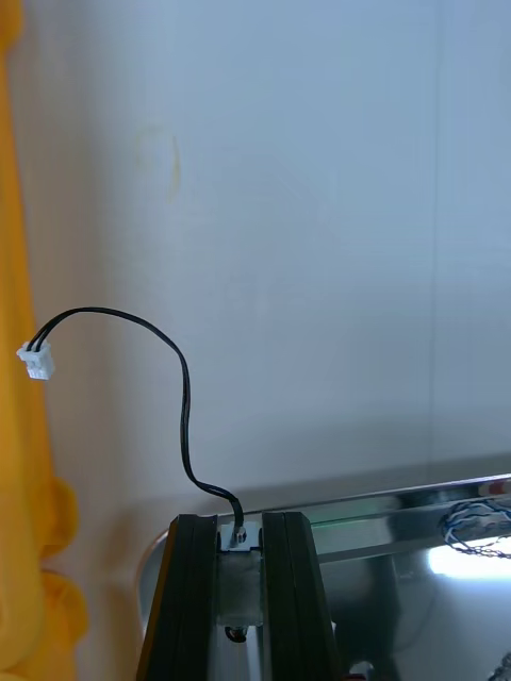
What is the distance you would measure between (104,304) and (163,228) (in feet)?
0.16

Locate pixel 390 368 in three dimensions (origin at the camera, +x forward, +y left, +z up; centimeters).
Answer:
(23.2, -8.0, -2.1)

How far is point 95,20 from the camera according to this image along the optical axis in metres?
0.19

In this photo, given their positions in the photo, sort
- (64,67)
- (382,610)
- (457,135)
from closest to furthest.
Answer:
(64,67) → (457,135) → (382,610)

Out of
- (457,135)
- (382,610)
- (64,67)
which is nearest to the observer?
(64,67)

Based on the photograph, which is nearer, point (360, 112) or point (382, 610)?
point (360, 112)

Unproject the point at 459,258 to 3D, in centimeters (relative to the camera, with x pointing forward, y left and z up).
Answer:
(22.6, -11.7, 3.9)

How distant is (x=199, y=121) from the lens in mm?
205

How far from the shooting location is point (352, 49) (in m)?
0.21

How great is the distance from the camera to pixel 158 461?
22.8 cm

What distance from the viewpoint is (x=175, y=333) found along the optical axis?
21.9 cm

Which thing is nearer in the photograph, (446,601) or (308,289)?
(308,289)

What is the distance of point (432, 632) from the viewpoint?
10.06 inches

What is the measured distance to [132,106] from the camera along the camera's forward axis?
0.660 ft

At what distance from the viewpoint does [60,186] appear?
0.20 metres

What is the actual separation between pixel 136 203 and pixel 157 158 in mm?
24

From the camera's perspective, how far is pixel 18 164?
0.658 feet

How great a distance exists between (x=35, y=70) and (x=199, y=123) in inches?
3.14

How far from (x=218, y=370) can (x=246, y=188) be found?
0.312 feet

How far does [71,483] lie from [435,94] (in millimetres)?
282

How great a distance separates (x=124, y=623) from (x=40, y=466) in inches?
4.36

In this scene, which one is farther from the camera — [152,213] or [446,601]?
[446,601]

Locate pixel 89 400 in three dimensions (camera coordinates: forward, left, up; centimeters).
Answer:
(22.1, 8.2, -3.7)
